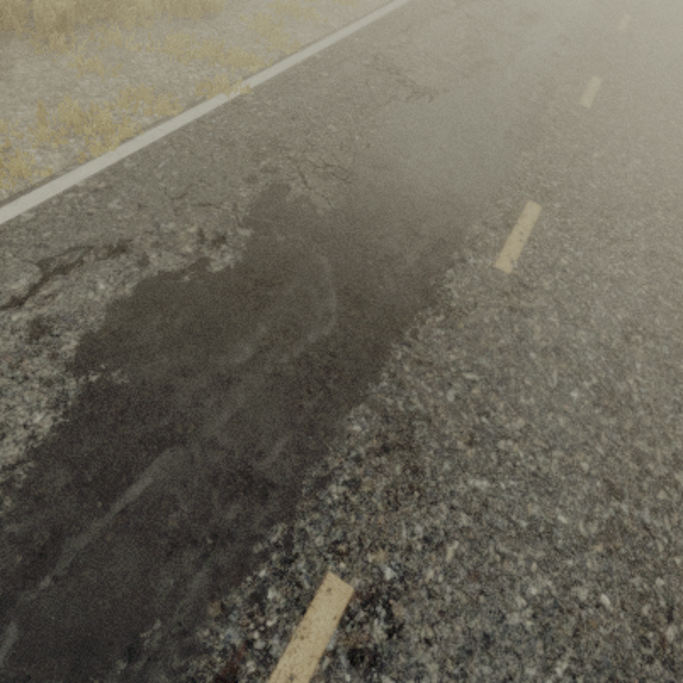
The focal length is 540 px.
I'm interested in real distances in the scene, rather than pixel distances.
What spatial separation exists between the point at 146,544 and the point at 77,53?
19.7 feet

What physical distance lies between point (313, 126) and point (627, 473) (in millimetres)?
4723

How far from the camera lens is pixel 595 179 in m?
7.28

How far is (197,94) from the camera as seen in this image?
630 cm

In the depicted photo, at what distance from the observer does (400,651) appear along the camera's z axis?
9.43 ft

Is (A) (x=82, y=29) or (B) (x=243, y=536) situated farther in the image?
(A) (x=82, y=29)

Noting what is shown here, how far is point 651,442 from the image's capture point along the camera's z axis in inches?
177

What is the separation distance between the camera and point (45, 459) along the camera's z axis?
2.99 meters

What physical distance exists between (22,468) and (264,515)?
139 centimetres

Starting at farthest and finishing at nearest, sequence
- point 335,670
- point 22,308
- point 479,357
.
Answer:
point 479,357 > point 22,308 > point 335,670

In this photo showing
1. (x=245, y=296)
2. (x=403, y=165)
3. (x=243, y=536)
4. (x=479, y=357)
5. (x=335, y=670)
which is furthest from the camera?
(x=403, y=165)

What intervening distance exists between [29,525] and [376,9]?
9.72 meters

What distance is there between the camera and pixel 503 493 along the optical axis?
374 cm

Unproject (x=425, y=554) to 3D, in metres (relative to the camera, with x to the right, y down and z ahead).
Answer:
(0.50, 1.30, 3.28)

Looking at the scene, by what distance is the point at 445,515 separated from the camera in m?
3.49

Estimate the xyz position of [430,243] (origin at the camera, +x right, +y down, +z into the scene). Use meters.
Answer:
(0.84, -0.93, 5.37)

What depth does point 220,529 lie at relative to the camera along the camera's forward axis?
9.88 ft

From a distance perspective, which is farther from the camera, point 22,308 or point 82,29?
point 82,29

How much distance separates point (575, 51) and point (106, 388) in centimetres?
1063

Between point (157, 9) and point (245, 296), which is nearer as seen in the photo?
point (245, 296)

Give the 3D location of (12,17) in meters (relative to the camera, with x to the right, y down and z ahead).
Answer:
(-3.69, -3.61, 6.06)

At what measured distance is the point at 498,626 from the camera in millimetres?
3135

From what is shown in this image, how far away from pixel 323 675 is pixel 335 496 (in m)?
0.99
